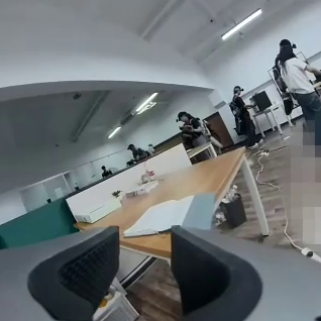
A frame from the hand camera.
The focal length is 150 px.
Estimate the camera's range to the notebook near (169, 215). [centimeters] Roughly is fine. It's 51 cm away.
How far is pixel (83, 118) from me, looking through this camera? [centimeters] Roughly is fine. I'd say 469 cm.
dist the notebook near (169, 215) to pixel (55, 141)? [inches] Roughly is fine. It comes to 237 in.
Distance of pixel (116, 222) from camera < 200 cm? Yes
